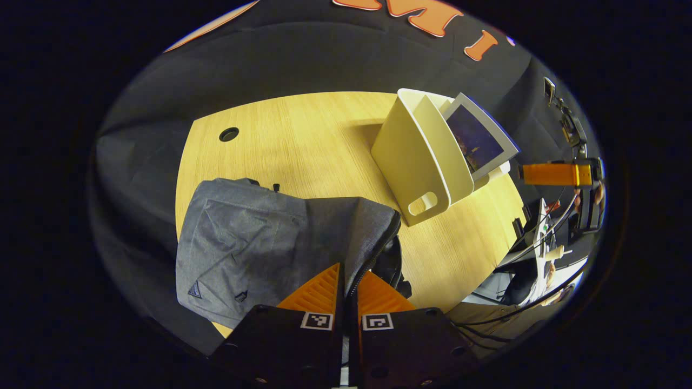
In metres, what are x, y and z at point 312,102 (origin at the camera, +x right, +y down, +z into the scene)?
(-0.098, -0.323, 0.440)

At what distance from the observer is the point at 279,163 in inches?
13.47

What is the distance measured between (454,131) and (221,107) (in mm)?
628

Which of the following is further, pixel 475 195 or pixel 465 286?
pixel 475 195

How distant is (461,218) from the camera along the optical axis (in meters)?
0.396

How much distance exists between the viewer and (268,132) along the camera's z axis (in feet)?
1.208

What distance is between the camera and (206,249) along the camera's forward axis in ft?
0.714

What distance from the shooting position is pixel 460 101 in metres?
0.244

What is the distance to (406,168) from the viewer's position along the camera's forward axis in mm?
306

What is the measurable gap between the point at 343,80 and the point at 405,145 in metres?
0.373

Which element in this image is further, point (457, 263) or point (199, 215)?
point (457, 263)

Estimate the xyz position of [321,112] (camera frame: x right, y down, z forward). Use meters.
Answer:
(-0.067, -0.275, 0.431)

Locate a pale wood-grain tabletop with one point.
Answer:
(303,140)

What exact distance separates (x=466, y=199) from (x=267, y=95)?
69.7cm

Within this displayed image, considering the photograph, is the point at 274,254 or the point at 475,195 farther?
the point at 475,195

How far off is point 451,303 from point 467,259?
0.142 metres

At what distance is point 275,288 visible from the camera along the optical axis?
0.232 meters

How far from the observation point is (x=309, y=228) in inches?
10.76
